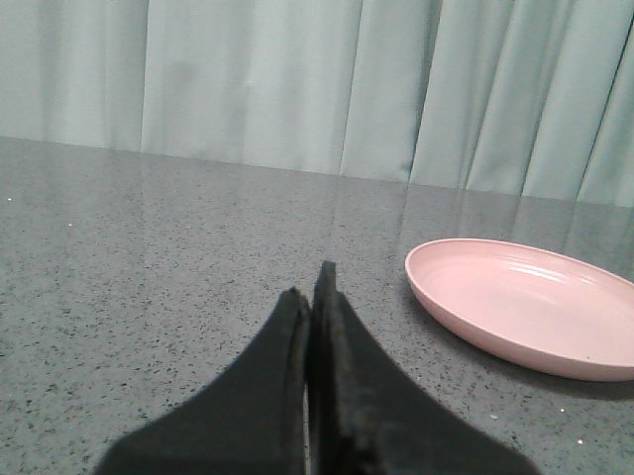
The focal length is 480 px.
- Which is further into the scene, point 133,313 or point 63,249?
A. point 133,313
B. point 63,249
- B. point 63,249
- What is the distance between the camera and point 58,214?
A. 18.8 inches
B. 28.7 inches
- A. 18.8 inches
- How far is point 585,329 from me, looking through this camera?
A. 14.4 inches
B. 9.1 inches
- A. 14.4 inches
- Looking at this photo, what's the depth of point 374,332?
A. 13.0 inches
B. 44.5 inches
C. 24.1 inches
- A. 13.0 inches
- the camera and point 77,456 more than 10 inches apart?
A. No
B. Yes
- A. No
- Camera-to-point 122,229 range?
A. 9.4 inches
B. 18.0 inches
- B. 18.0 inches
